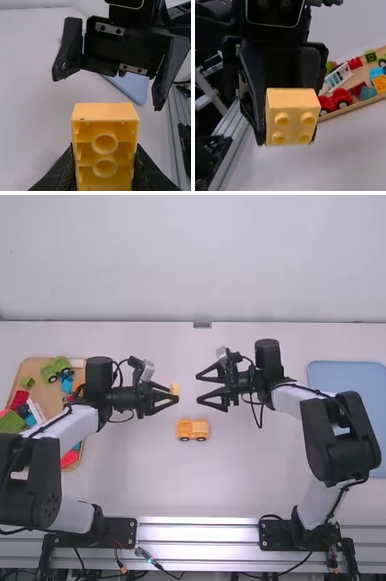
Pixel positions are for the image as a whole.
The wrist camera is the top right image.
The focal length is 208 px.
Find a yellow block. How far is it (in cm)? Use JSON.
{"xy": [291, 116], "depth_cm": 12.4}
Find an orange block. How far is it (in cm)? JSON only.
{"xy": [383, 84], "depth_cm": 44.9}
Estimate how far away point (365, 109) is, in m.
0.447
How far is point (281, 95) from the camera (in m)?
0.130
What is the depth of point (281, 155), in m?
0.449
